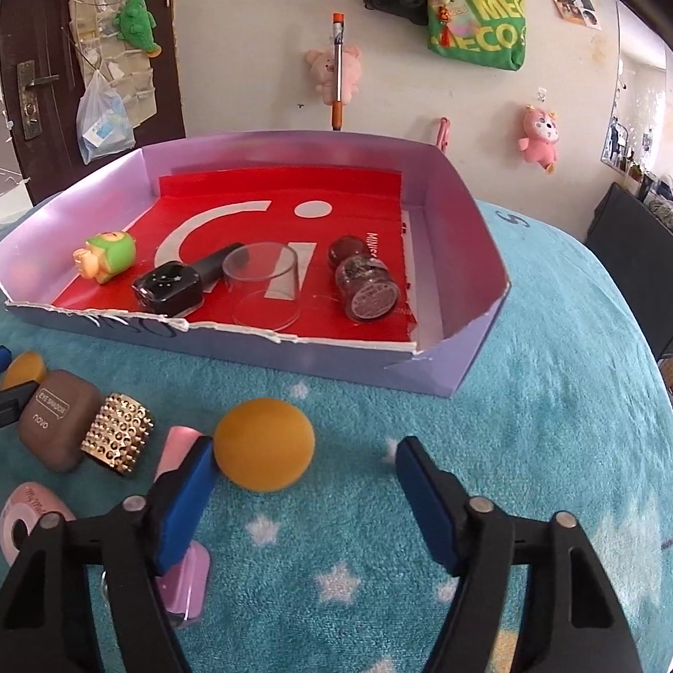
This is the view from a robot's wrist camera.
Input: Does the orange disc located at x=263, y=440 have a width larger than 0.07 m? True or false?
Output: False.
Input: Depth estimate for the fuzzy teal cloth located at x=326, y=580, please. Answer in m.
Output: 0.092
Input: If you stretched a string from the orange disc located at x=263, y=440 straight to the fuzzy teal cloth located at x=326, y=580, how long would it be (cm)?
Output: 5.7
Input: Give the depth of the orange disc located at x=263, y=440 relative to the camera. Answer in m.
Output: 0.108
